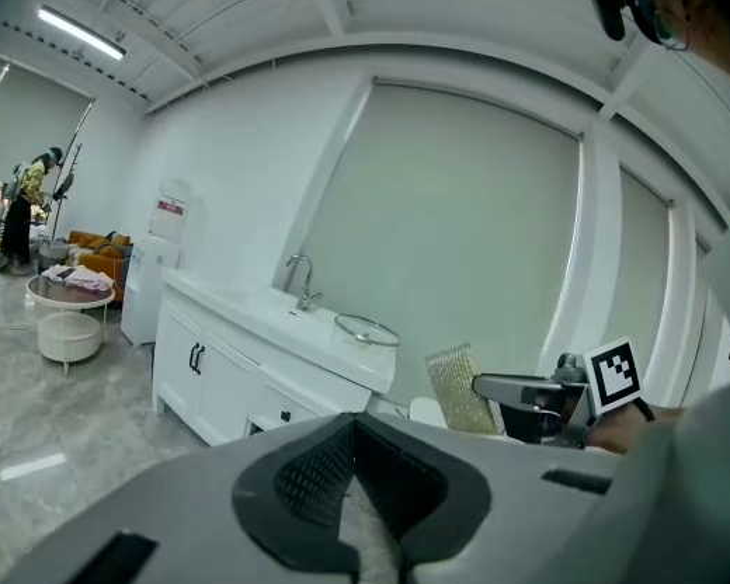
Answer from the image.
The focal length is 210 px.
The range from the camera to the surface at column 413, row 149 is 1.29 metres.
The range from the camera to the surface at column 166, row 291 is 0.75 metres.
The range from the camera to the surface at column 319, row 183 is 1.30 metres.
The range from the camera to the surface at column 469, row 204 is 1.18 metres.
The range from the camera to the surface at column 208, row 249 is 1.36 metres.
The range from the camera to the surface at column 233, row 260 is 1.28 metres.
